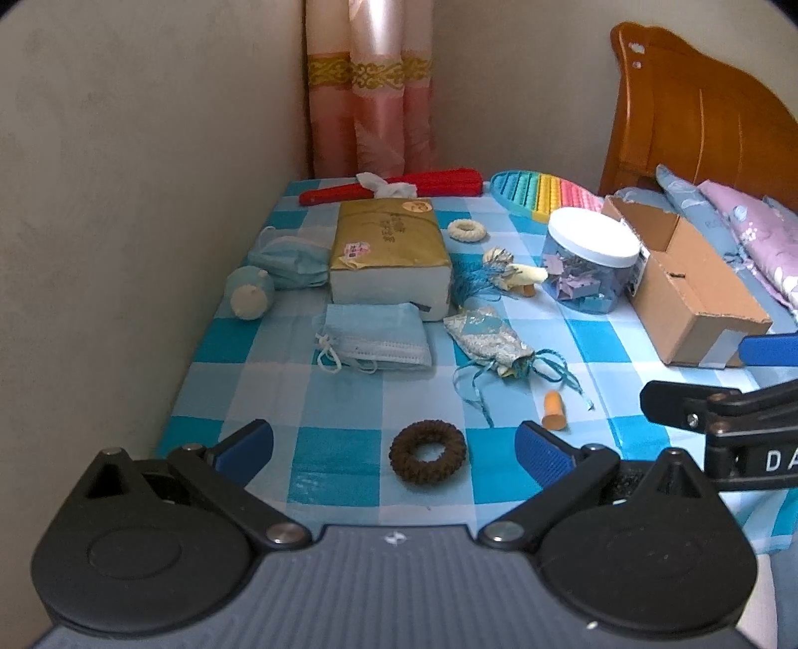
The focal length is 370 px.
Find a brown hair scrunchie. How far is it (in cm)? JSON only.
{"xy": [430, 431], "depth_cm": 22.8}
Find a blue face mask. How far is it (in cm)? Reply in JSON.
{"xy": [298, 262], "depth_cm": 33.7}
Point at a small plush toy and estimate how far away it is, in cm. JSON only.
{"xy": [250, 287], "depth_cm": 29.5}
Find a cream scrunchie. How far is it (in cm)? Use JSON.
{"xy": [467, 230], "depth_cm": 43.9}
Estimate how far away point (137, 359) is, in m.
0.210
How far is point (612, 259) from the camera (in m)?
0.290
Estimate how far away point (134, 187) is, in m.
0.189
